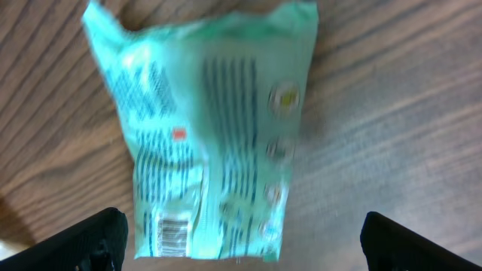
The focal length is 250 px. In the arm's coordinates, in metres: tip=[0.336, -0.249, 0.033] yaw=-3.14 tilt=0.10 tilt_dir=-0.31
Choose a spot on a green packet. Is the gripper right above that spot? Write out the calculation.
Green packet: pixel (205, 77)
Going straight down, the gripper lands at: (242, 202)
Offset right in the image ~ -0.013 m
Offset up in the image ~ 0.054 m
Image right, in the arm's axes = (cos(yaw), sin(yaw)) = (cos(-3.14), sin(-3.14)) = (-1.000, -0.002)
Image up, in the arm's axes = (-sin(yaw), cos(yaw)) = (0.002, -1.000)
Move = offset right * image right + offset up * image up = -0.013 * (-1.000, -0.002) + 0.054 * (0.002, -1.000) = (0.013, -0.054) m
Target = tip + move = (0.336, -0.249) + (0.013, -0.054) = (0.349, -0.303) m
Length of the move = sqrt(0.013**2 + (-0.054)**2) = 0.056 m
Lined up (within 0.02 m)? 0.056 >= 0.02, so no
